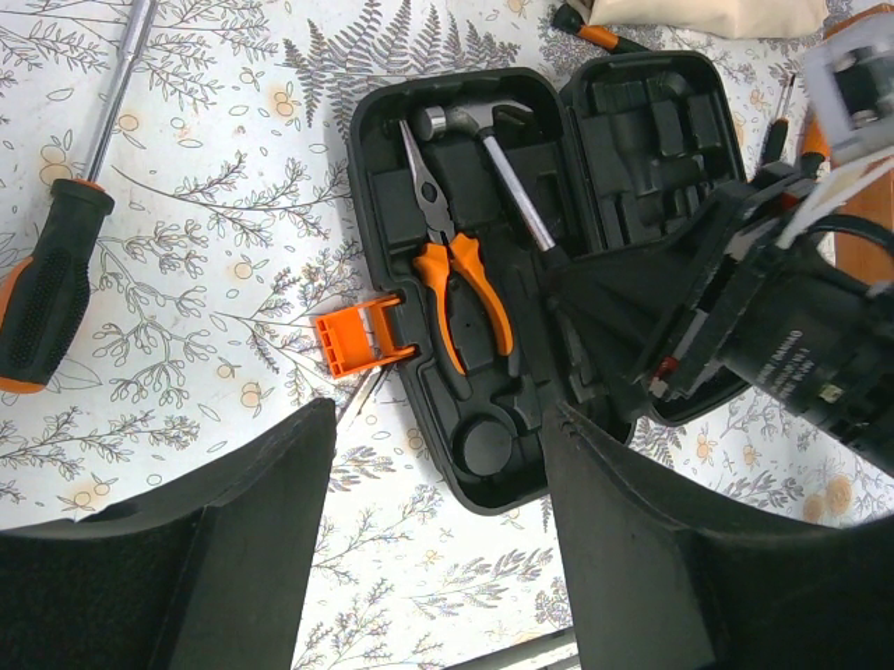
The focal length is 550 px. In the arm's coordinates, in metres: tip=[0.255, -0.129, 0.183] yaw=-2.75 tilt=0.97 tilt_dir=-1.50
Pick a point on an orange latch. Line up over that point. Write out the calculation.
Orange latch: pixel (349, 352)
Going straight down, the gripper lands at: (311, 381)
Offset right in the image ~ 0.019 m
Offset up in the image ~ 0.016 m
Image right, in the arm's axes = (cos(yaw), sin(yaw)) = (cos(-2.75), sin(-2.75)) = (-0.924, -0.382)
Image up, in the arm's axes = (-sin(yaw), cos(yaw)) = (0.382, -0.924)
Move = offset right * image right + offset up * image up = 0.019 * (-0.924, -0.382) + 0.016 * (0.382, -0.924) = (-0.011, -0.022) m
New position = tip + move = (0.255, -0.129) + (-0.011, -0.022) = (0.244, -0.151) m
Length of the move = sqrt((-0.011)**2 + (-0.022)**2) = 0.025 m
Lined up to begin with (within 0.02 m)? 0.025 >= 0.02, so no
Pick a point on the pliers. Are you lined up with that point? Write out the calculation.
Pliers: pixel (454, 250)
Going straight down, the gripper lands at: (311, 381)
Offset right in the image ~ 0.075 m
Offset up in the image ~ 0.075 m
Image right, in the arm's axes = (cos(yaw), sin(yaw)) = (cos(-2.75), sin(-2.75)) = (-0.924, -0.382)
Image up, in the arm's axes = (-sin(yaw), cos(yaw)) = (0.382, -0.924)
Move = offset right * image right + offset up * image up = 0.075 * (-0.924, -0.382) + 0.075 * (0.382, -0.924) = (-0.041, -0.098) m
New position = tip + move = (0.255, -0.129) + (-0.041, -0.098) = (0.214, -0.227) m
Length of the move = sqrt((-0.041)**2 + (-0.098)**2) = 0.106 m
Lined up (within 0.02 m)? 0.106 >= 0.02, so no
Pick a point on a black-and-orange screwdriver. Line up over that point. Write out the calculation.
Black-and-orange screwdriver: pixel (45, 293)
Going straight down, the gripper lands at: (311, 381)
Offset right in the image ~ -0.119 m
Offset up in the image ~ 0.040 m
Image right, in the arm's axes = (cos(yaw), sin(yaw)) = (cos(-2.75), sin(-2.75)) = (-0.924, -0.382)
Image up, in the arm's axes = (-sin(yaw), cos(yaw)) = (0.382, -0.924)
Move = offset right * image right + offset up * image up = -0.119 * (-0.924, -0.382) + 0.040 * (0.382, -0.924) = (0.125, 0.008) m
New position = tip + move = (0.255, -0.129) + (0.125, 0.008) = (0.380, -0.121) m
Length of the move = sqrt(0.125**2 + 0.008**2) = 0.125 m
Lined up to begin with (within 0.02 m)? 0.125 >= 0.02, so no
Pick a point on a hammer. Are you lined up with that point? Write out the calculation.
Hammer: pixel (470, 117)
Going straight down, the gripper lands at: (311, 381)
Offset right in the image ~ 0.082 m
Offset up in the image ~ 0.151 m
Image right, in the arm's axes = (cos(yaw), sin(yaw)) = (cos(-2.75), sin(-2.75)) = (-0.924, -0.382)
Image up, in the arm's axes = (-sin(yaw), cos(yaw)) = (0.382, -0.924)
Move = offset right * image right + offset up * image up = 0.082 * (-0.924, -0.382) + 0.151 * (0.382, -0.924) = (-0.018, -0.171) m
New position = tip + move = (0.255, -0.129) + (-0.018, -0.171) = (0.237, -0.300) m
Length of the move = sqrt((-0.018)**2 + (-0.171)**2) = 0.172 m
Lined up (within 0.02 m)? 0.172 >= 0.02, so no
